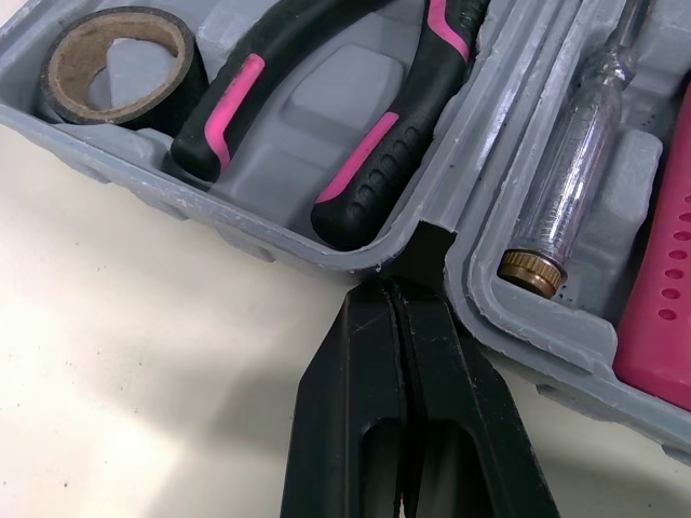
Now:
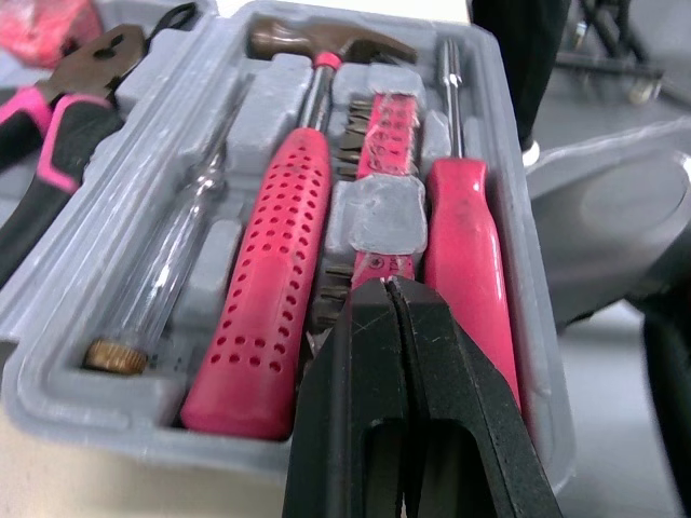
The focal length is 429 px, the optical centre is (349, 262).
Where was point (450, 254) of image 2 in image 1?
out of view
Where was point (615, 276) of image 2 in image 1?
out of view
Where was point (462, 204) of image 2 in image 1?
out of view
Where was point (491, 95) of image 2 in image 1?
out of view
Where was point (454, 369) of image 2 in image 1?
on the gripper
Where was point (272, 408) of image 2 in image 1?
out of view
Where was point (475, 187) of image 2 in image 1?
out of view
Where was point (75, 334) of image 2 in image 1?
[506, 239]
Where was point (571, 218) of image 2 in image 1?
out of view
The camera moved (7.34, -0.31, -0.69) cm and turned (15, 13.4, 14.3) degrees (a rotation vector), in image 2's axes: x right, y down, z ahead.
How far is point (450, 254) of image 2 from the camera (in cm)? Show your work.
Same point in image 1: out of view, so can't triangulate
Estimated depth ≈ 11.9 cm
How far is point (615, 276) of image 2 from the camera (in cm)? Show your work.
Same point in image 1: out of view, so can't triangulate
Estimated depth ≈ 26.1 cm
